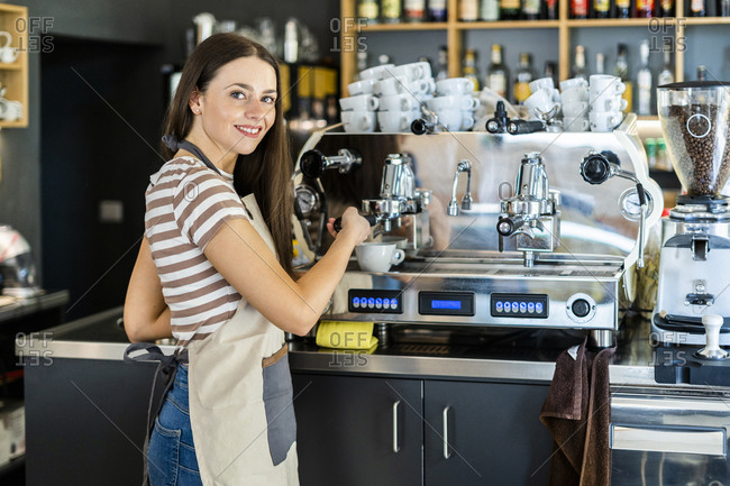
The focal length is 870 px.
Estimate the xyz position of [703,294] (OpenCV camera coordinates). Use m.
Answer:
(0.75, 0.11, 1.93)

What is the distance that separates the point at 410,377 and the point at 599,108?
2.69ft

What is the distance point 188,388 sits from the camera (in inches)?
63.0

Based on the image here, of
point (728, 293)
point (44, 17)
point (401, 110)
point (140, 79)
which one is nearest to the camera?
point (728, 293)

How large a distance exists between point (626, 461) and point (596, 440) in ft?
0.26

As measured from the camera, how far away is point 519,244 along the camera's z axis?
2.11 m

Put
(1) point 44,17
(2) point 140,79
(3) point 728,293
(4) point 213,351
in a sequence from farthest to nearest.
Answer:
1. (2) point 140,79
2. (1) point 44,17
3. (3) point 728,293
4. (4) point 213,351

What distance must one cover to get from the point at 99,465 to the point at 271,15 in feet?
10.6

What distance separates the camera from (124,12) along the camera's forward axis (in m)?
4.60

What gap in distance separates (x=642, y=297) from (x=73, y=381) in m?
1.48

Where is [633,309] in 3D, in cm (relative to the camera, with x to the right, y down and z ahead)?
(73, 18, 237)

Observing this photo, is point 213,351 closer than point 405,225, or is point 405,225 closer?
point 213,351

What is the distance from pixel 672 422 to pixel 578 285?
340 millimetres

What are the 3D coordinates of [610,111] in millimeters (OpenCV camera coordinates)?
(607, -325, 2148)

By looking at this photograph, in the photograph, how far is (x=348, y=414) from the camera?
2018mm

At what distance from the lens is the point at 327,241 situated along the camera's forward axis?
7.70ft

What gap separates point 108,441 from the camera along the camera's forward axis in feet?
7.05

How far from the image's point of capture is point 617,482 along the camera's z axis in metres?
1.80

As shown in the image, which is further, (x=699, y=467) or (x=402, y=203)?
(x=402, y=203)

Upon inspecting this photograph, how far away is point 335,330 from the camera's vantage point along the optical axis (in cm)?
207

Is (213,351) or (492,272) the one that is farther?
(492,272)

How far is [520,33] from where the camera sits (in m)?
4.50

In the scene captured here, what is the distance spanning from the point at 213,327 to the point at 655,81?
131 inches
